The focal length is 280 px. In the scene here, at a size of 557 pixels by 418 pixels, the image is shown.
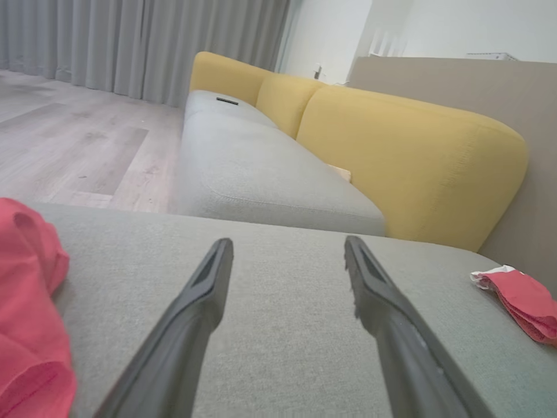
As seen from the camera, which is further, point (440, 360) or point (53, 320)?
point (53, 320)

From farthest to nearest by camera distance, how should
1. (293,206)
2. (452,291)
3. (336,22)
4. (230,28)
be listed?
(230,28) → (336,22) → (293,206) → (452,291)

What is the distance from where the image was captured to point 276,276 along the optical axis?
0.335m

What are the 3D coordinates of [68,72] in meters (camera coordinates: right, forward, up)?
(-2.196, 2.996, 1.430)

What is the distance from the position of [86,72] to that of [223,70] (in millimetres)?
1587

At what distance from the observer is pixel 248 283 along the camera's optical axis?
1.018ft

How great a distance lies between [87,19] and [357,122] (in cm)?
320.2

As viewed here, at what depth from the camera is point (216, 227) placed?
16.66 inches

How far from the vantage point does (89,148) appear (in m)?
1.552

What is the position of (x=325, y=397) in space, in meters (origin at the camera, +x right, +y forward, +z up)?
(0.037, 0.213, -0.149)

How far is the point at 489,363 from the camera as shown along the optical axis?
293mm

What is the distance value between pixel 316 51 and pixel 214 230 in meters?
2.420

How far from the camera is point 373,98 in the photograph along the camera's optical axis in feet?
3.700

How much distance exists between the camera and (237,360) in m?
0.223

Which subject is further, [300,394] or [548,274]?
[548,274]

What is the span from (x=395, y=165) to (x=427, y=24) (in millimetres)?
1297

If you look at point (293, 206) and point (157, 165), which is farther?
point (157, 165)

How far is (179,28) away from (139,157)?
2237 mm

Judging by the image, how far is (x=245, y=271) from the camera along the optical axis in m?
0.328

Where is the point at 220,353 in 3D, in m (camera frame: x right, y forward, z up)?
(-0.046, 0.224, -0.117)

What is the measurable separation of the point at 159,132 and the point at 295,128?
3.631 ft

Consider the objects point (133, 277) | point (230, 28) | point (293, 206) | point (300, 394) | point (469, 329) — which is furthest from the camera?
point (230, 28)

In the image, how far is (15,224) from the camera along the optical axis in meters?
0.187
